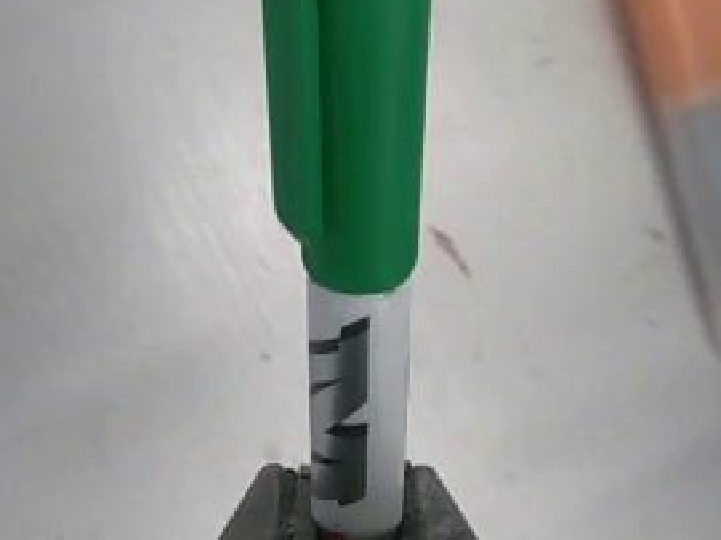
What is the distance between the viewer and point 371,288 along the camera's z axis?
9.7 centimetres

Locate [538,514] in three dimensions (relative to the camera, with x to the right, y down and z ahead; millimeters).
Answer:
(46, 64, 268)

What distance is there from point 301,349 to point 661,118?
0.346ft

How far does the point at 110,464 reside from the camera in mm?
236

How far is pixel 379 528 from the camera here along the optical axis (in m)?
0.112

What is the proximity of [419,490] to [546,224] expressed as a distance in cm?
14.4

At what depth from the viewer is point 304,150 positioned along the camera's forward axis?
0.294ft

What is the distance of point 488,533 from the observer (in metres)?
0.264

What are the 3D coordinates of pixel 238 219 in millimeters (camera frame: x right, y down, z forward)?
(-28, -11, 240)

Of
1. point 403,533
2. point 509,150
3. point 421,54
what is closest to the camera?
point 421,54

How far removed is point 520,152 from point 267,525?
16.3 centimetres

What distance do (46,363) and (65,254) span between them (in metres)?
0.025

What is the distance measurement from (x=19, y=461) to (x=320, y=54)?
174mm

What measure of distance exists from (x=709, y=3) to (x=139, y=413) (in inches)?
6.44

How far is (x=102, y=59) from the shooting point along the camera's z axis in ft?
0.751

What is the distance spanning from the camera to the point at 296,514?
0.118 metres

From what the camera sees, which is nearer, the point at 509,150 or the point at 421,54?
the point at 421,54

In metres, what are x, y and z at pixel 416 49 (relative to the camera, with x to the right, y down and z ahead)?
(0.004, -0.017, 0.085)

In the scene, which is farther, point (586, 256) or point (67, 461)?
point (586, 256)

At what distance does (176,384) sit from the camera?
0.783ft

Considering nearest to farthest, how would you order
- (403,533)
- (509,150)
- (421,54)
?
(421,54) → (403,533) → (509,150)

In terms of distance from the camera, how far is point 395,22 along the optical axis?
8.2 cm

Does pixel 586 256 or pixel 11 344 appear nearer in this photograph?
pixel 11 344
